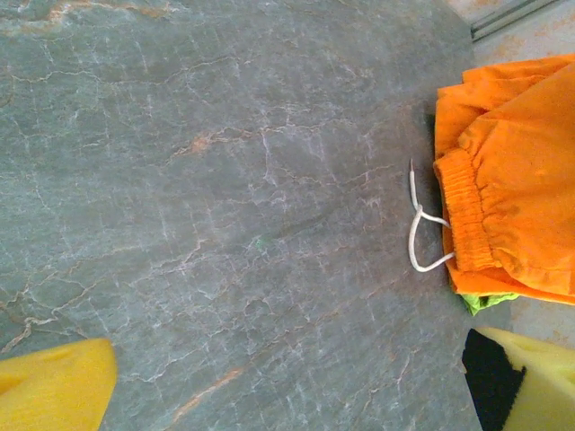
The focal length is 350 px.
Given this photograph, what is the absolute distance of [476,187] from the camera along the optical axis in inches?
17.11

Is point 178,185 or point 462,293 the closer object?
point 178,185

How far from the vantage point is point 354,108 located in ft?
1.275

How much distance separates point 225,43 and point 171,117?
0.088 m

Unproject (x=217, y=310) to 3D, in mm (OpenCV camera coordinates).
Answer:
(-46, 66, 250)

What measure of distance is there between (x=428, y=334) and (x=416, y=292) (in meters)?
0.053

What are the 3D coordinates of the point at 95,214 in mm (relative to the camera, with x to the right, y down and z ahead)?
(-112, -1, 209)

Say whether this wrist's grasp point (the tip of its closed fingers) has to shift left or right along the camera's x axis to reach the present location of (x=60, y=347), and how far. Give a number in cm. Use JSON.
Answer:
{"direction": "left", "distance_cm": 5.6}

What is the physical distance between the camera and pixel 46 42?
206mm

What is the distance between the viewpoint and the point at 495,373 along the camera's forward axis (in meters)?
0.080

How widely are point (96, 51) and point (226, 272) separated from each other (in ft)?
0.556

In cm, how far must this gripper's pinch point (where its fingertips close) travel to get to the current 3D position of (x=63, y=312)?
15.7

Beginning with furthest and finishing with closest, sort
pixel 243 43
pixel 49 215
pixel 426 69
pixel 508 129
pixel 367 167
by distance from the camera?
pixel 426 69, pixel 508 129, pixel 367 167, pixel 243 43, pixel 49 215

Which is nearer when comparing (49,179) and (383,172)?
(49,179)

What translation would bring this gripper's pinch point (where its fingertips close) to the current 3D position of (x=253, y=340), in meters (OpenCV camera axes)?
(-0.023, 0.059, 0.172)

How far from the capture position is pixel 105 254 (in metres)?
0.210

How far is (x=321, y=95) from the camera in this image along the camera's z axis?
0.357 meters

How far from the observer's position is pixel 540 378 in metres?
0.066

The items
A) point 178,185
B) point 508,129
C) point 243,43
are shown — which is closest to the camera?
point 178,185

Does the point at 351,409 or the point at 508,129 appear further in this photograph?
the point at 508,129

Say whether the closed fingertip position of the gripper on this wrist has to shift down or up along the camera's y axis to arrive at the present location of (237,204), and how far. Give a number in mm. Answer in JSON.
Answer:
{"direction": "up", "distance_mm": 44}

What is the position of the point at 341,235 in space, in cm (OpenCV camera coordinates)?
(5.7, 1.9, 34.4)

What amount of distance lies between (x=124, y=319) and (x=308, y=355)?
155 mm

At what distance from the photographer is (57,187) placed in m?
0.199

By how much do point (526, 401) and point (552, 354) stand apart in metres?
0.012

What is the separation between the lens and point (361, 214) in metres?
0.369

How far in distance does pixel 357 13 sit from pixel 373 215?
0.809ft
